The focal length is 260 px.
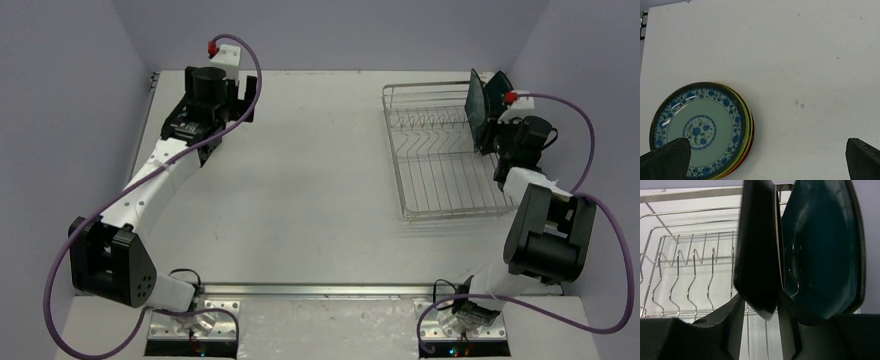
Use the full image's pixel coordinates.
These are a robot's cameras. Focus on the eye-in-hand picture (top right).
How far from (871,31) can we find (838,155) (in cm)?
20.6

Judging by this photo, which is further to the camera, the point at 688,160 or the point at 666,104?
the point at 666,104

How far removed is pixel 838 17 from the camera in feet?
1.454

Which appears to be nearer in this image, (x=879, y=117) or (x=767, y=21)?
(x=879, y=117)

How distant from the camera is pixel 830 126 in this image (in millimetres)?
382

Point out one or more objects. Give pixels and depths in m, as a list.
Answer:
- table (862, 51): 0.411 m
- stacked plates (701, 131): 0.393 m

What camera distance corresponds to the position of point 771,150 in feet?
1.292

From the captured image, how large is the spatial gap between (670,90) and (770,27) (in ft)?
0.698

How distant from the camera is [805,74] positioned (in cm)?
42.4

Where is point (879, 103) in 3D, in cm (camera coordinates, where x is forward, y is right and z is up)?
(37.6, 17.7, -1.9)

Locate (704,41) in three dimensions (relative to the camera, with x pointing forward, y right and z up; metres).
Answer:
(0.501, -0.102, 0.090)

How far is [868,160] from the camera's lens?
0.352ft

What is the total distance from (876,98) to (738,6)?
301 mm

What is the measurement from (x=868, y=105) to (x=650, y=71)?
0.396 m

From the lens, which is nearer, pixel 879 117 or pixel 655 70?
pixel 879 117

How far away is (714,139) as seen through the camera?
1.253ft

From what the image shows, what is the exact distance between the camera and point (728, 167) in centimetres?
35.6

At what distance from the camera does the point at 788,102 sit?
0.414m
